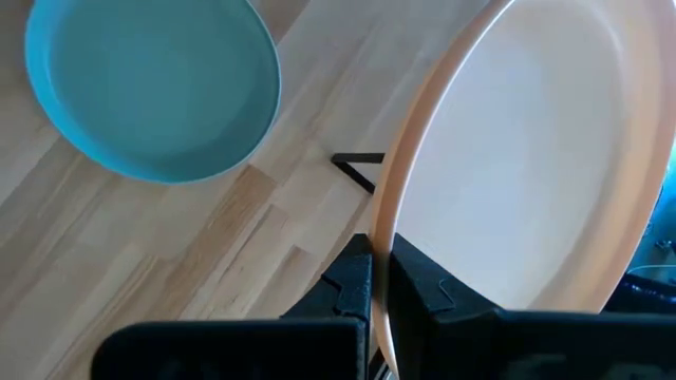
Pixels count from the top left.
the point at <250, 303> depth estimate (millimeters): 360
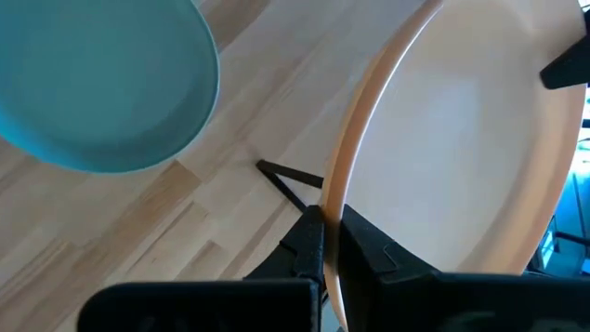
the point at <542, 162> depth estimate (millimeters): 185
